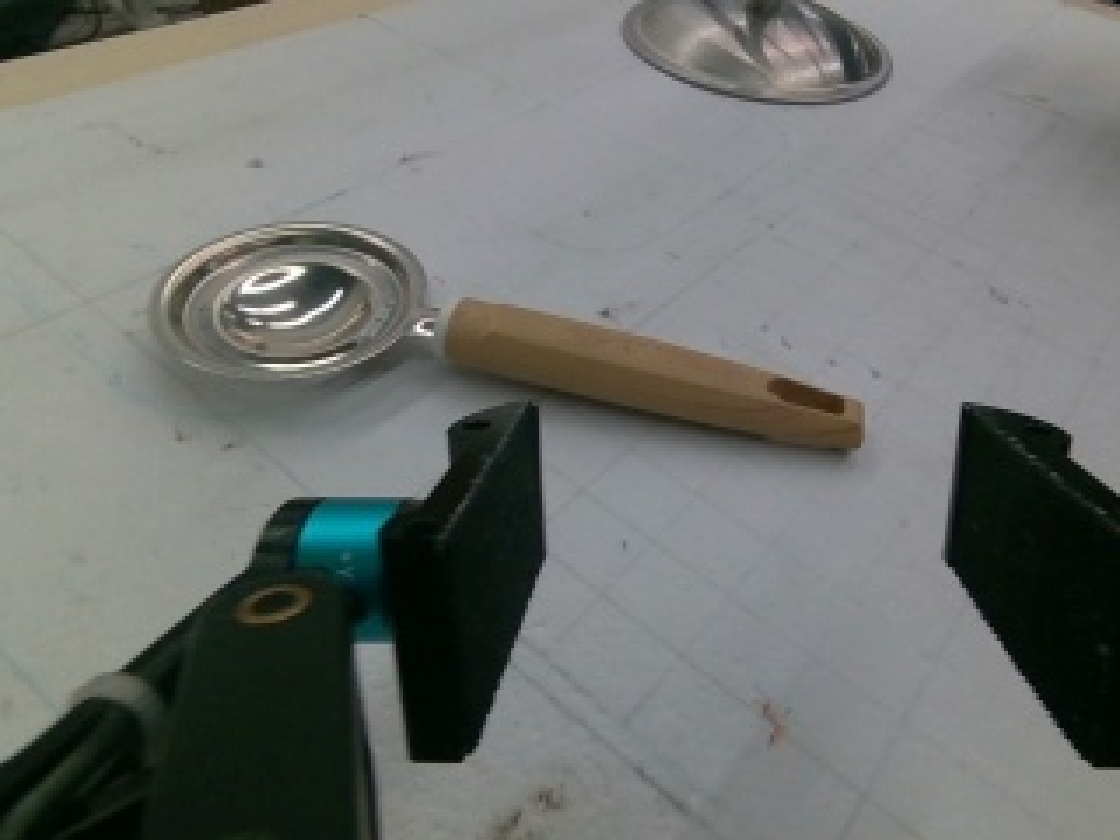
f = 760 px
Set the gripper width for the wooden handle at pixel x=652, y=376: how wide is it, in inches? 0.8 in
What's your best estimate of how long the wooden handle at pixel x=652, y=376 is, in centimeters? 11.8 cm
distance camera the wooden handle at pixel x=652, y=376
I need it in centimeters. 20.8 cm
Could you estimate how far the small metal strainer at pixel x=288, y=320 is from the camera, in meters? 0.216 m
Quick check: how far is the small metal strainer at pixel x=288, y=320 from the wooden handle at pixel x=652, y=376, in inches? 4.2 in
